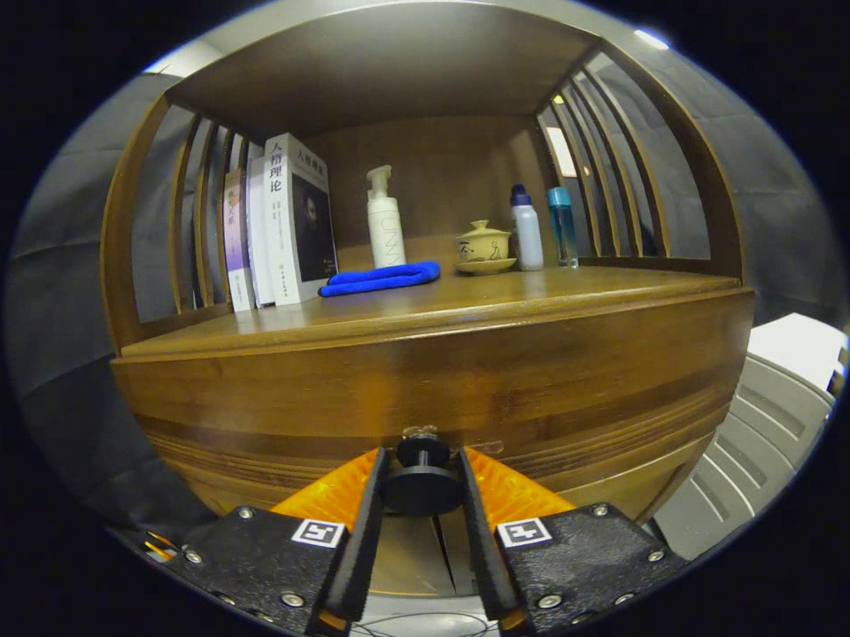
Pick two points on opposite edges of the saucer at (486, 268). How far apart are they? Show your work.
True size ~ 7.4 cm
Edge pixels: (457, 269), (511, 264)
Size in pixels = sqrt((511 - 457)**2 + (269 - 264)**2) = 54 px
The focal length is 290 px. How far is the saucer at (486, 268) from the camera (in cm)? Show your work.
Distance = focal length * true size / size in pixels = 290 * 7.4 / 54 = 39.7 cm
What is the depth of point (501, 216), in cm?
46.2
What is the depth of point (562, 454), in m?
0.14
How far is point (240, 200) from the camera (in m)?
0.30
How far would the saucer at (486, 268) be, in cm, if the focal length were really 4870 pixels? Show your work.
Distance = focal length * true size / size in pixels = 4870 * 7.4 / 54 = 667.4 cm
